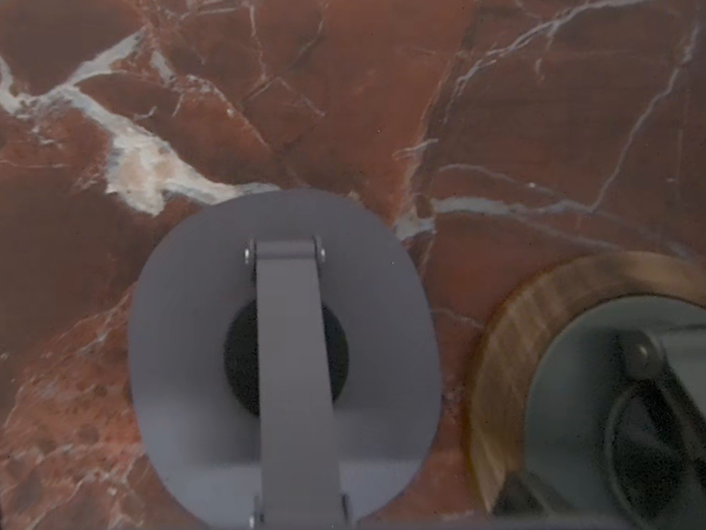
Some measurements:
* **the surface at (366, 412) observed depth:** 6 in.
* **measured distance the surface at (74, 237) to the surface at (528, 366):** 5 in.
* **the surface at (182, 177) depth from viewpoint:** 6 in.
* **the surface at (387, 309) range from camera:** 6 in.
